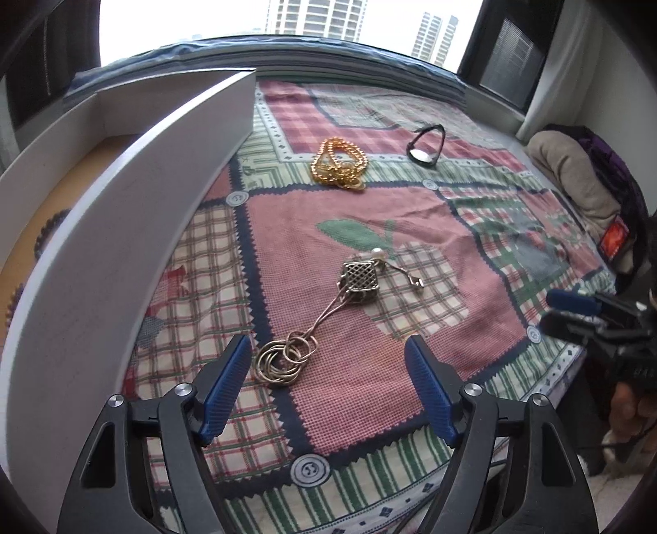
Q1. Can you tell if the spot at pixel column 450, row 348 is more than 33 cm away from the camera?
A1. no

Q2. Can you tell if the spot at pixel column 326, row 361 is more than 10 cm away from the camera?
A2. yes

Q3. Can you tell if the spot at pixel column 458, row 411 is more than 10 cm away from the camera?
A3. no

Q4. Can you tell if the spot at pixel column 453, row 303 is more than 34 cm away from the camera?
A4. no

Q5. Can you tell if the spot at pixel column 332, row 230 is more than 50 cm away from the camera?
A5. no

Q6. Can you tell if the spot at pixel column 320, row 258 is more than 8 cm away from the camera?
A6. yes

